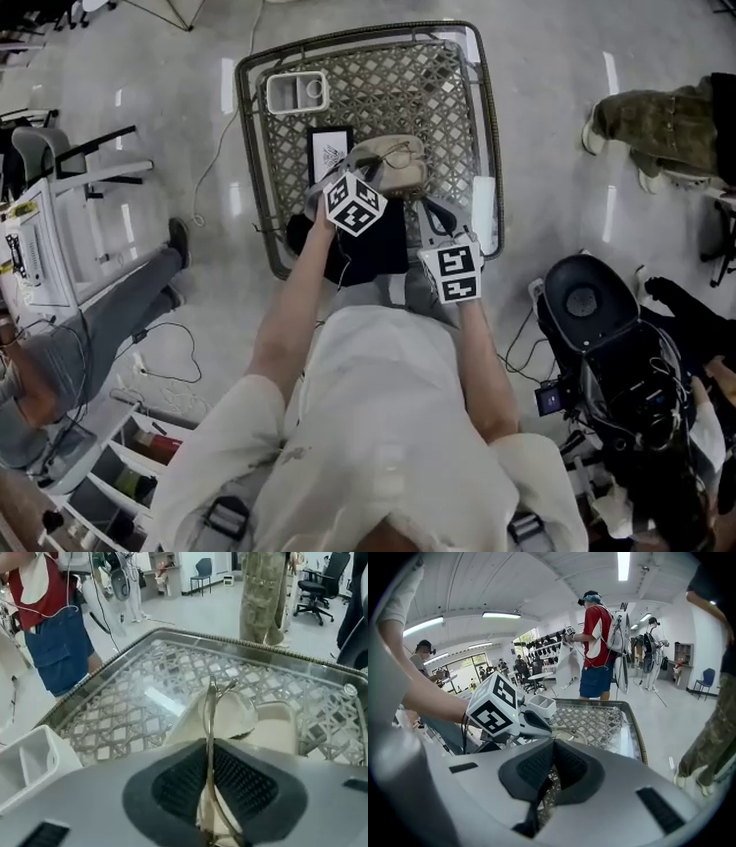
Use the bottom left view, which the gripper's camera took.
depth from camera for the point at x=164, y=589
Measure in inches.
roughly 108.1 inches
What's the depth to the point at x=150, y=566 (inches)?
roughly 99.7 inches
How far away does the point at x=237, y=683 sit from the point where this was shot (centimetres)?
roughly 26.7 centimetres
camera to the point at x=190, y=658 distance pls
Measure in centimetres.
roughly 33.4 centimetres
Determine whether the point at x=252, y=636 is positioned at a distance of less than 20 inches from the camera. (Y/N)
N
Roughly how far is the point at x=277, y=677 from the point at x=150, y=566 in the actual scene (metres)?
roughly 3.892 metres
